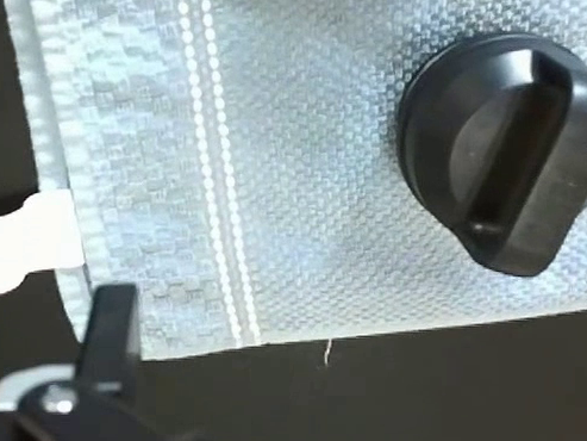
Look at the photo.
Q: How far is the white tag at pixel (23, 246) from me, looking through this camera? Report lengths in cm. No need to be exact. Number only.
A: 36
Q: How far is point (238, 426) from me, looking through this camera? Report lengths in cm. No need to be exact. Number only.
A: 42
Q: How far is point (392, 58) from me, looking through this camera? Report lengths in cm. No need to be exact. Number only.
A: 35
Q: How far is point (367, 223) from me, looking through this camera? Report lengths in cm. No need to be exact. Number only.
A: 38
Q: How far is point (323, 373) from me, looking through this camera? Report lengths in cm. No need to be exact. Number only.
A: 41
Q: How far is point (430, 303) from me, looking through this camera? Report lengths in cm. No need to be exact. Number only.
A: 40
